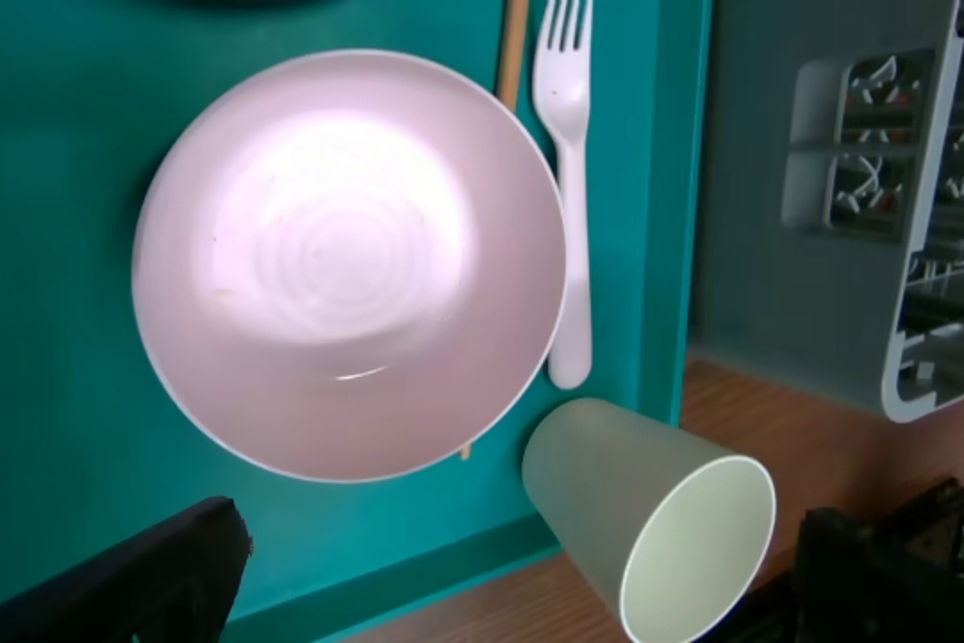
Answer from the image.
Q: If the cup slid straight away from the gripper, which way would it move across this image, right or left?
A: right
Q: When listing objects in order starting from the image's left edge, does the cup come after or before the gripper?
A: after
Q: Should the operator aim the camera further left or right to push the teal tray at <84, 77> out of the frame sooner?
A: right
